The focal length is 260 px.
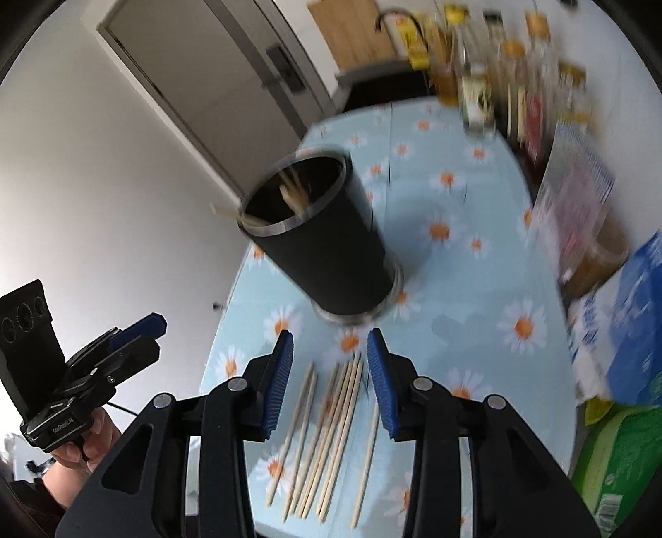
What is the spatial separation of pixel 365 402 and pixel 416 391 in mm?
181

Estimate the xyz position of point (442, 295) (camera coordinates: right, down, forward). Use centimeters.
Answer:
(12.5, 2.3, 25.6)

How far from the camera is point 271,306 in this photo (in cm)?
35.4

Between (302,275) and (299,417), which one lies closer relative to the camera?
(302,275)

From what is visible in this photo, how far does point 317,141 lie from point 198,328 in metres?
1.305

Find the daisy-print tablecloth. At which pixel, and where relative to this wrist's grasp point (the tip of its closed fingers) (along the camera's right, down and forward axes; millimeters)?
(455, 232), offset (160, -90, 160)

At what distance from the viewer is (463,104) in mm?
319

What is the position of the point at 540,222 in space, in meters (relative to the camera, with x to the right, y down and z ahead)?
(0.229, -0.056, 0.199)

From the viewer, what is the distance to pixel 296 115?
1111 mm

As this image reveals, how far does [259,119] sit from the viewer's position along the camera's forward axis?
115.1 cm

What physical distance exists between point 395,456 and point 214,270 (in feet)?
5.267

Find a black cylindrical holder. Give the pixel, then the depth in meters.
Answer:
[327,257], 0.195 meters

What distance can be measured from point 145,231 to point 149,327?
1.309 meters

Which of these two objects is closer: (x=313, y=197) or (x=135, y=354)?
(x=135, y=354)

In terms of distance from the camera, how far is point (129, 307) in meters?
0.997

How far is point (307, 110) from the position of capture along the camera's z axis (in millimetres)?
1076

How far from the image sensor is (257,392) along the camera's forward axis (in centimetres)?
7.8

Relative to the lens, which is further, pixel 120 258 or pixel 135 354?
pixel 120 258

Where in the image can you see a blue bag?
(629, 331)

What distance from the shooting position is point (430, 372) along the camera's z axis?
8.67 inches
